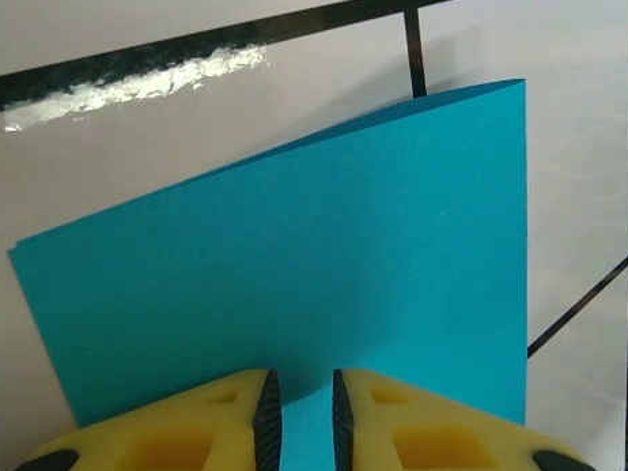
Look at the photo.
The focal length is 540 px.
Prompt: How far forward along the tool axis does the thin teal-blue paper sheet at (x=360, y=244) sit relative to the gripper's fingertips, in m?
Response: ~0.013 meters.

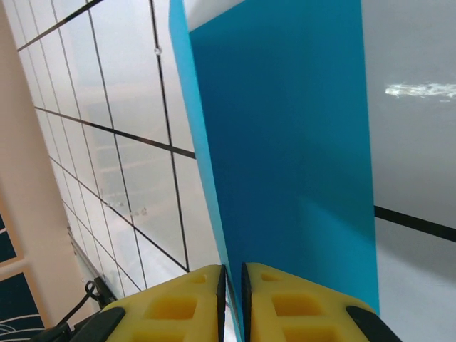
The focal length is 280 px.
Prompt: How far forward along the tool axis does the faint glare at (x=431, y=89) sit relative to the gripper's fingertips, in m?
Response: ~0.007 meters.

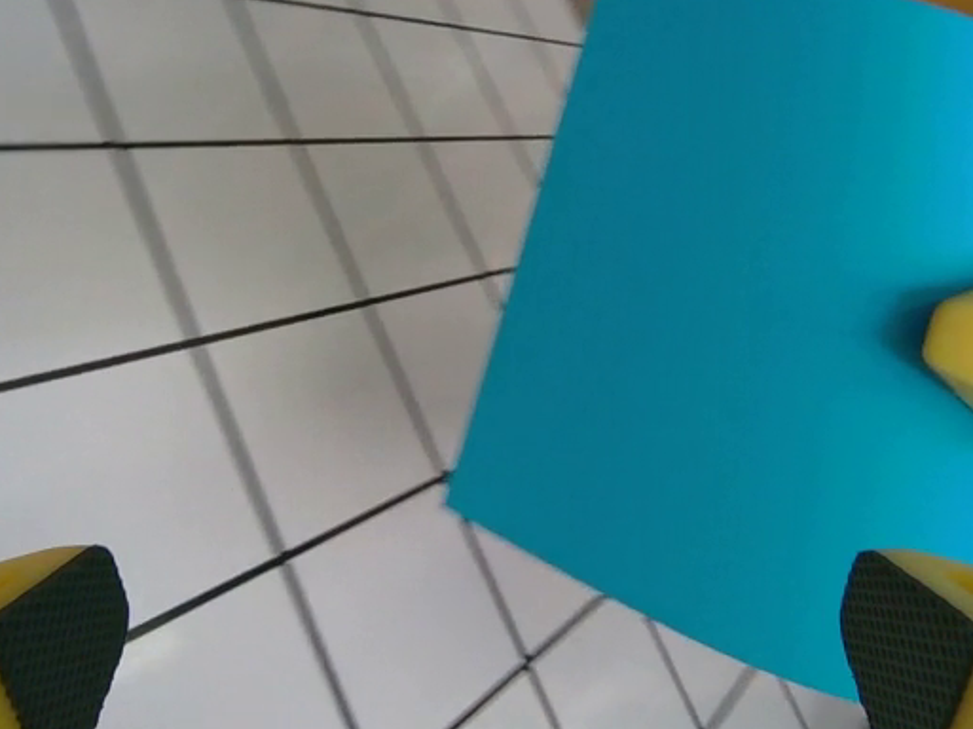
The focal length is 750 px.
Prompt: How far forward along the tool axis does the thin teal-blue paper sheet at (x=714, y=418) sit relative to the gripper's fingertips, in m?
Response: ~0.098 meters.

